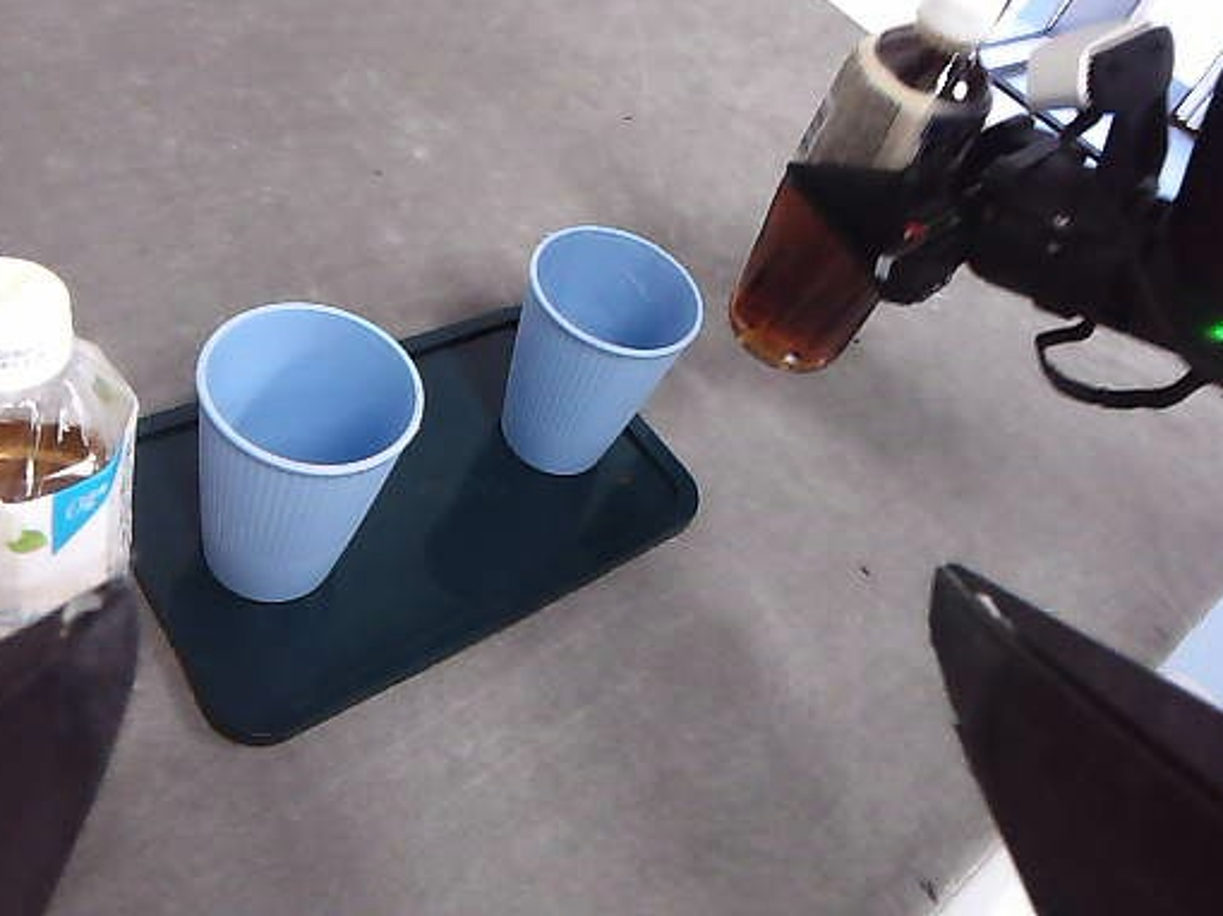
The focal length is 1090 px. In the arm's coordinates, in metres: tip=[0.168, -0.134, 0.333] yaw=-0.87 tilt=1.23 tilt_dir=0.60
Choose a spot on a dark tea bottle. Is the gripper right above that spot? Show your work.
Dark tea bottle: pixel (821, 233)
Where the gripper would land: below the picture
Error right in the picture ≈ 0.177 m
Error up in the picture ≈ 0.346 m
Picture right, in the arm's axes = (cos(yaw), sin(yaw)) = (cos(-0.87), sin(-0.87)) = (0.645, -0.764)
Picture up, in the arm's axes = (-sin(yaw), cos(yaw)) = (0.764, 0.645)
Move = error right × picture right + error up × picture up = 0.177 × (0.645, -0.764) + 0.346 × (0.764, 0.645) = (0.379, 0.088) m
Goal = tip + move = (0.168, -0.134) + (0.379, 0.088) = (0.547, -0.046) m
Distance to move = √(0.379² + 0.088²) = 0.389 m
Lined up (within 0.02 m)? 0.389 ≥ 0.02, so no
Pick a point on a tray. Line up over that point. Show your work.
Tray: pixel (452, 593)
Where the gripper would land: below the picture
Error right in the picture ≈ 0.037 m
Error up in the picture ≈ 0.222 m
Picture right, in the arm's axes = (cos(yaw), sin(yaw)) = (cos(-0.87), sin(-0.87)) = (0.645, -0.764)
Picture up, in the arm's axes = (-sin(yaw), cos(yaw)) = (0.764, 0.645)
Move = error right × picture right + error up × picture up = 0.037 × (0.645, -0.764) + 0.222 × (0.764, 0.645) = (0.193, 0.115) m
Goal = tip + move = (0.168, -0.134) + (0.193, 0.115) = (0.361, -0.019) m
Distance to move = √(0.193² + 0.115²) = 0.225 m
Lined up before moving (within 0.02 m)? 0.225 ≥ 0.02, so no
